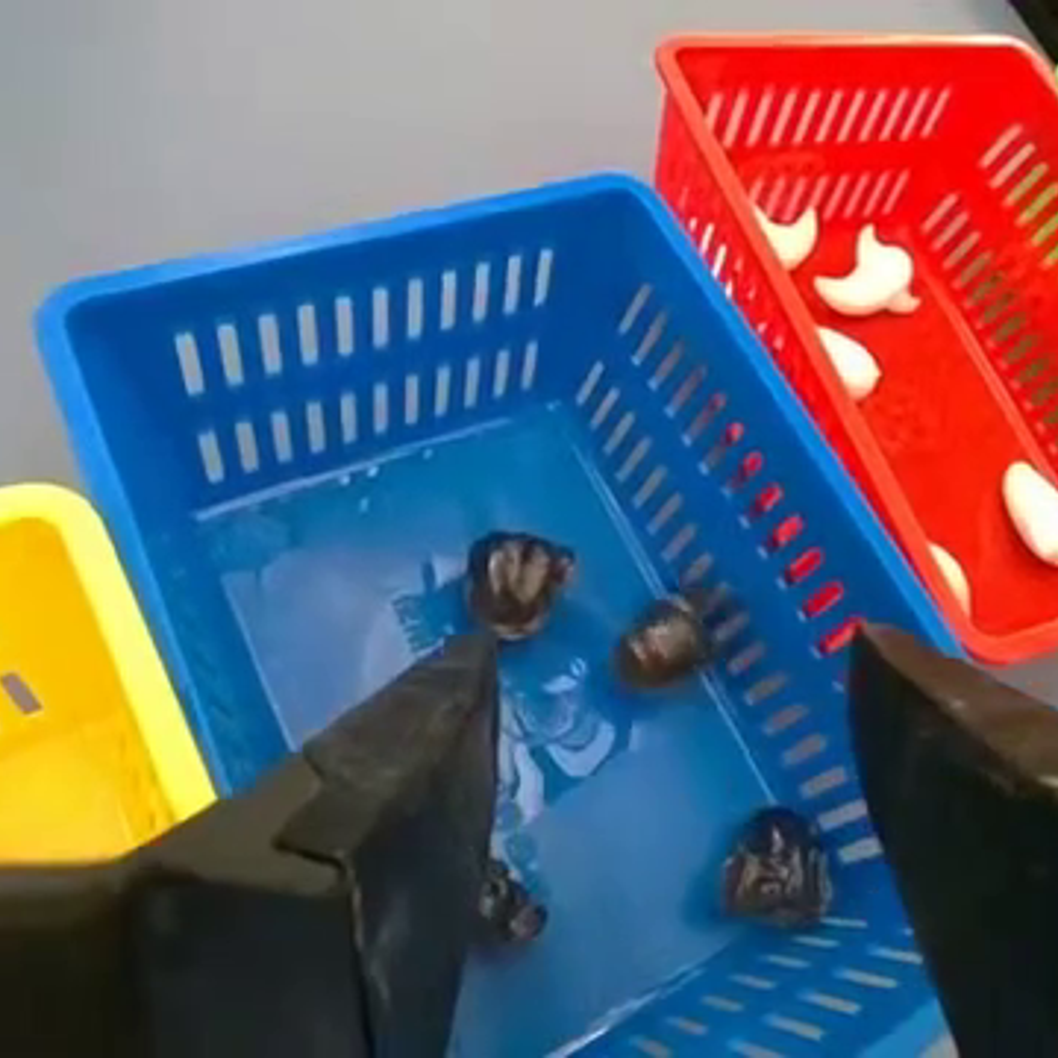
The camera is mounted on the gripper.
Can you confirm whether the tiny dark trinket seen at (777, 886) is wider than 0.04 metres? Reply YES or NO. Answer: NO
Left or right: which way does the blue basket seen at (360, 395) travel to reach the tiny dark trinket in this shot? Answer: right
To land on the tiny dark trinket, should the blue basket seen at (360, 395) move up or down on screen? Answer: down
